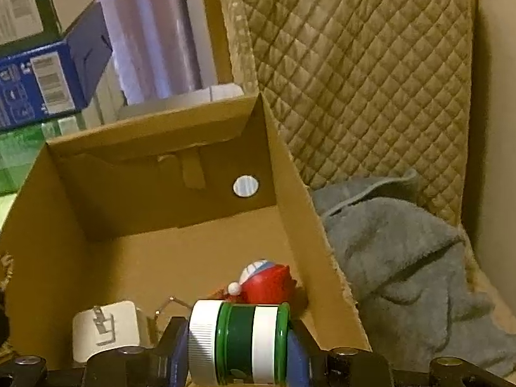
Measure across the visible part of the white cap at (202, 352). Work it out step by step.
True span ≈ 2.5 cm
Edge pixels: (200, 384), (207, 300)
Span in pixels = √((207 - 200)² + (384 - 300)²) = 84 px
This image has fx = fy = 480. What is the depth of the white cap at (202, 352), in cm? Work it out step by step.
Distance = focal length · true span / span in pixels = 480 · 2.5 / 84 = 14.3 cm
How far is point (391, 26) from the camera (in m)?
0.685
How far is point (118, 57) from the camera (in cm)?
155.3
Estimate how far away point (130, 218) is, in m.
0.482
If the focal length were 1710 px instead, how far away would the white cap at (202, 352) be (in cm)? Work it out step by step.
Distance = focal length · true span / span in pixels = 1710 · 2.5 / 84 = 50.9 cm
